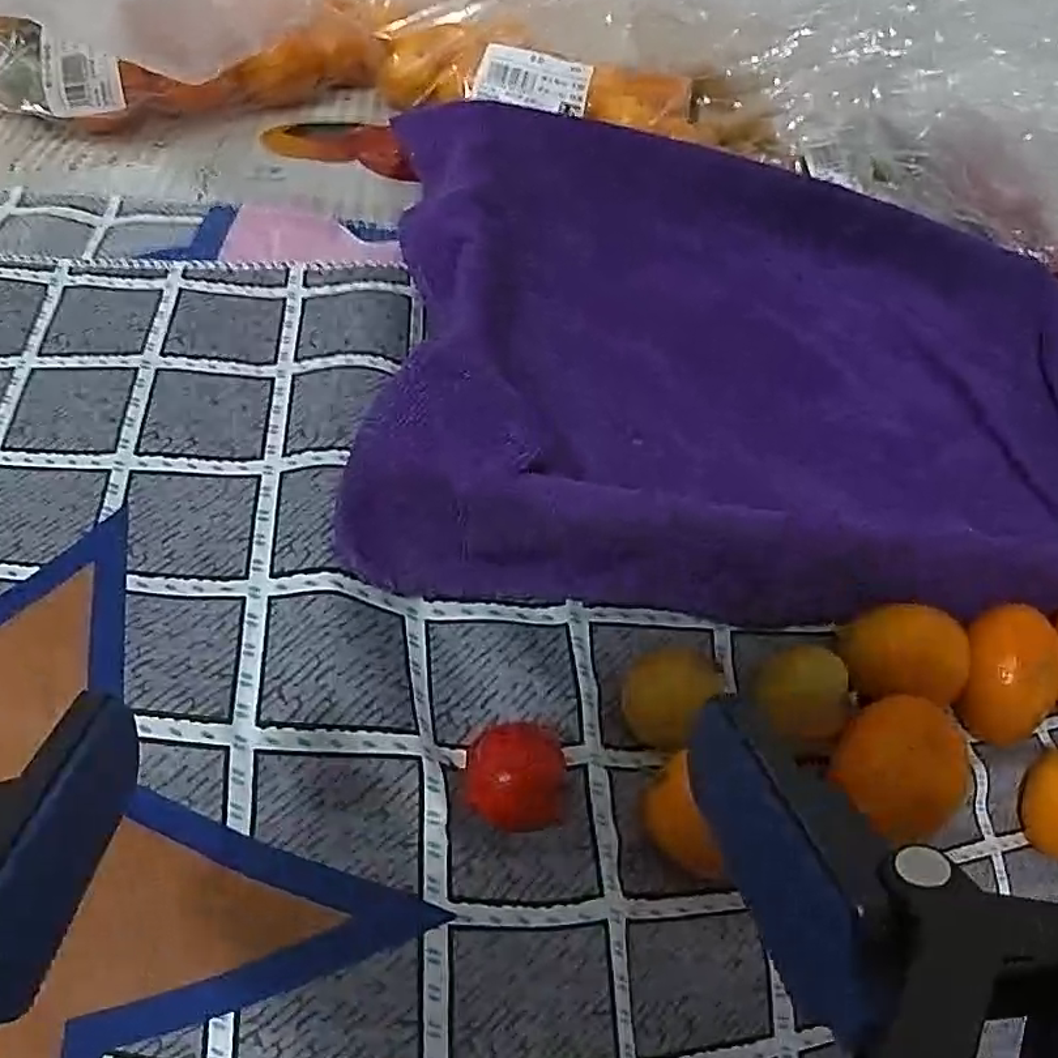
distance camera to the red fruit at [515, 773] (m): 0.159
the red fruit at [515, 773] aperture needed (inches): 0.9
